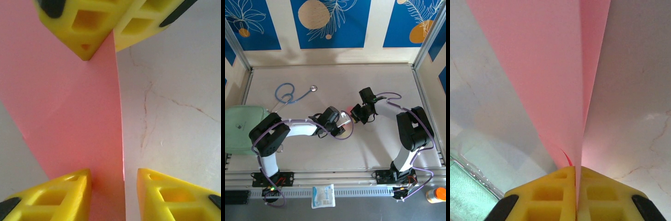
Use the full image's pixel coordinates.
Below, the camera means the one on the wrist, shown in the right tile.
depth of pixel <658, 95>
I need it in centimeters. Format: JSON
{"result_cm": 7.8}
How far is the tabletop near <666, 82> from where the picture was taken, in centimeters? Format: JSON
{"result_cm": 7.3}
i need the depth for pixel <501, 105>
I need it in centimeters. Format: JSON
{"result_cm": 16.1}
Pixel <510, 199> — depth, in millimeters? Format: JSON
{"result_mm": 62}
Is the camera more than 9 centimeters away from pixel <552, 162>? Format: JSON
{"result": true}
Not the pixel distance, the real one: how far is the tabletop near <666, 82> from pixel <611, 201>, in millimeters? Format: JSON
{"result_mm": 52}
